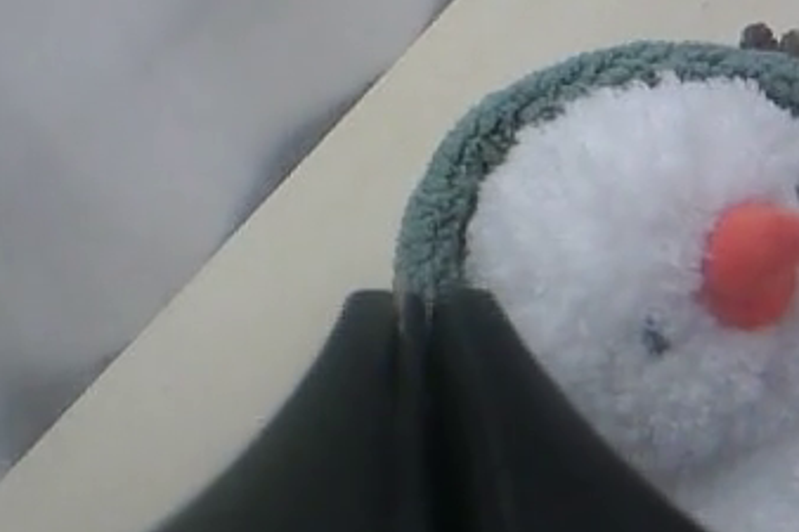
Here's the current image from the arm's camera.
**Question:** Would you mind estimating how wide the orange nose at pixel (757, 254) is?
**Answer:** 1 inch

